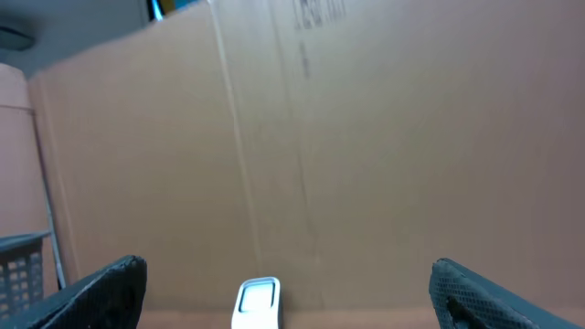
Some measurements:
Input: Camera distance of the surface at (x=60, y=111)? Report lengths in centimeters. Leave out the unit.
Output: 88.6
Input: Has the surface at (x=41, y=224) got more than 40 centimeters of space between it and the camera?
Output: yep
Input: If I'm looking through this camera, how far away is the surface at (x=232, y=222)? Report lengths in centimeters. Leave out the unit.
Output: 72.4
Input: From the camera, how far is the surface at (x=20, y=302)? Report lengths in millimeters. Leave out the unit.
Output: 577
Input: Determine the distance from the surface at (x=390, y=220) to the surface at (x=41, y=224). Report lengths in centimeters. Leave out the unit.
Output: 111.0
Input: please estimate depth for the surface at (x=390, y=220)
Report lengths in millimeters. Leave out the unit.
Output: 606
